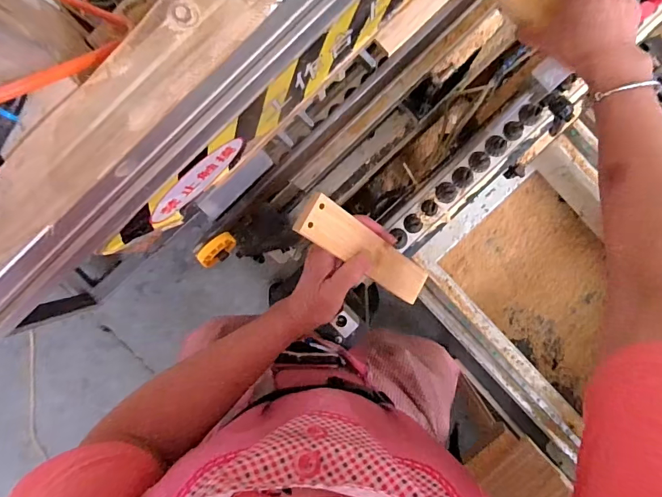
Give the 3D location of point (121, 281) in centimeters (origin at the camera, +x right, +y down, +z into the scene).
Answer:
(-66.1, 10.5, 138.5)

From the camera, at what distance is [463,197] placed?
608 mm

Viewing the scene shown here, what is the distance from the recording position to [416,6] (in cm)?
45.1

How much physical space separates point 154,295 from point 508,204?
3.939 ft

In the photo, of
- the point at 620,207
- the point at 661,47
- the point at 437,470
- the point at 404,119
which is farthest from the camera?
the point at 661,47

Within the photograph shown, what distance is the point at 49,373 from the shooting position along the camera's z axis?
1434 mm

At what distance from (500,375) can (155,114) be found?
1.117 m

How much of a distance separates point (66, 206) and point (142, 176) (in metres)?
0.054

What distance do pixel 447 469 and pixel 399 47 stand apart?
428 millimetres

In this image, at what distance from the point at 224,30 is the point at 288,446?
24.9 centimetres

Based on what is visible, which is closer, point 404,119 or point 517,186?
point 404,119

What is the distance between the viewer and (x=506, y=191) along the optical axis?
4.301 ft

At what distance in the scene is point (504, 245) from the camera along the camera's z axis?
1.370 meters

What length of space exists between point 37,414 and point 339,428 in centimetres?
153.9

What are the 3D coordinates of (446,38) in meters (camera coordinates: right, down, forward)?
(0.168, -0.303, 0.593)

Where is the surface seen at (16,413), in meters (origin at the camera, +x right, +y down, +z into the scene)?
(-1.005, 0.529, 1.425)

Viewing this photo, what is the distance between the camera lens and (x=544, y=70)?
1.450ft

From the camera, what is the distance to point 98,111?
0.820 feet

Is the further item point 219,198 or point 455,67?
point 455,67

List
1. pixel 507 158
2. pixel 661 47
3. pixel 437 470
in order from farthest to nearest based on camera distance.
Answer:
pixel 661 47 → pixel 507 158 → pixel 437 470

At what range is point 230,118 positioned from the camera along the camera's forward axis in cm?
32.4

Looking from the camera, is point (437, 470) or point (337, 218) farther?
point (337, 218)

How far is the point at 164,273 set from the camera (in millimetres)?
1374
